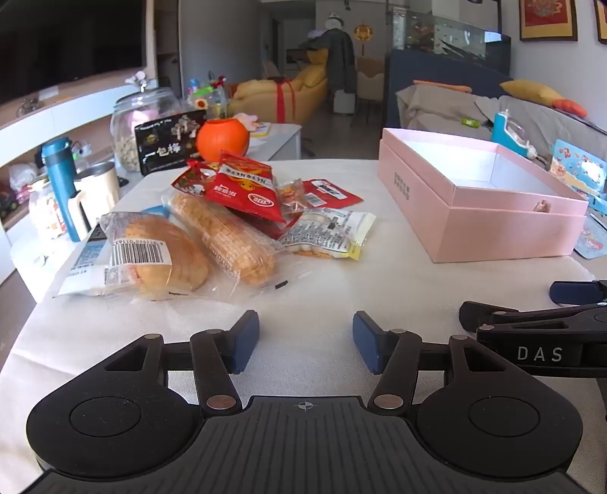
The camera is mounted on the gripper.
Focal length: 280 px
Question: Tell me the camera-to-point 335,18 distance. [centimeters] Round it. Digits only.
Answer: 402

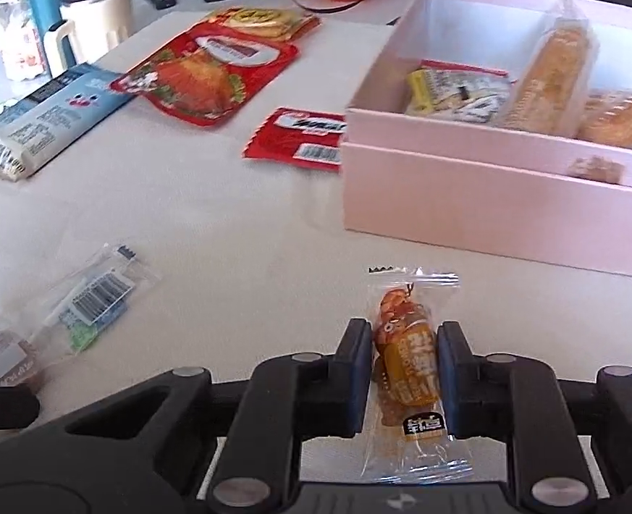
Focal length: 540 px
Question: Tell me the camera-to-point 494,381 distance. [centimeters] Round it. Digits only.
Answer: 9

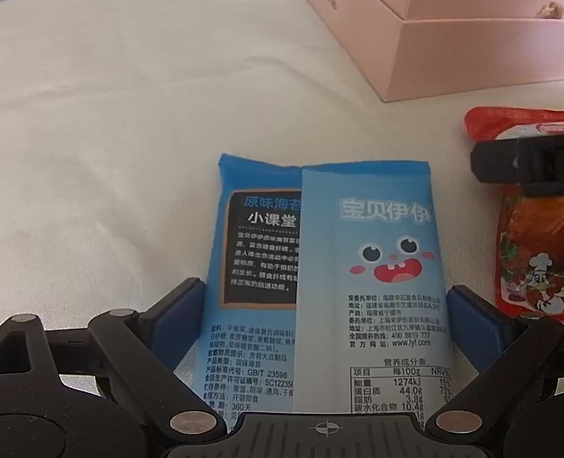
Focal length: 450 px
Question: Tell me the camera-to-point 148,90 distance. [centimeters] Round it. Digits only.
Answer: 23

